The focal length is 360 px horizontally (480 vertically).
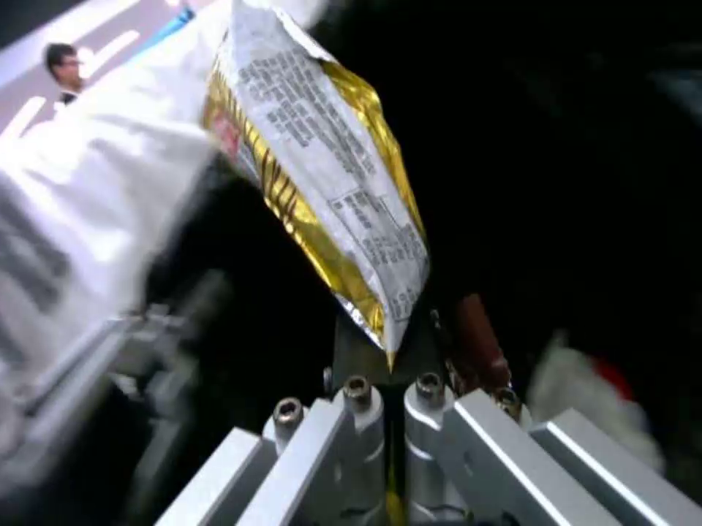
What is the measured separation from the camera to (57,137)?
416mm

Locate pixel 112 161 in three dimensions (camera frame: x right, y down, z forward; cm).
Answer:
(-28.4, -8.7, 42.5)

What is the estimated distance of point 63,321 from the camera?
397 millimetres

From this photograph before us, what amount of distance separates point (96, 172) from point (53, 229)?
6.5 centimetres

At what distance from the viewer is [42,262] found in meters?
0.38

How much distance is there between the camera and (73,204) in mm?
406

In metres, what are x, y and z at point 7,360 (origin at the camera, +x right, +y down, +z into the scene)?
(-0.368, 0.082, 0.383)

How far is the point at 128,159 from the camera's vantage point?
43.1 centimetres

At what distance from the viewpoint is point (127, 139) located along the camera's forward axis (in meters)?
0.43

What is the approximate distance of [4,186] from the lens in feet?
1.27

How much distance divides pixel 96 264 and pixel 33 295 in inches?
2.44

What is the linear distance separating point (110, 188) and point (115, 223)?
0.103ft

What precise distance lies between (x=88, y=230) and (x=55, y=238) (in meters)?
0.03

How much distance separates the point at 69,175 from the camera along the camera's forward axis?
0.41 meters

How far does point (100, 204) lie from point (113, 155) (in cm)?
4.7

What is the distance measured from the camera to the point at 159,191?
0.44 meters

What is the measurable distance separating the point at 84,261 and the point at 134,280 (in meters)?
0.05

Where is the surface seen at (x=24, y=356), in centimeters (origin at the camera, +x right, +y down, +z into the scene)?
(-35.5, 7.9, 38.8)
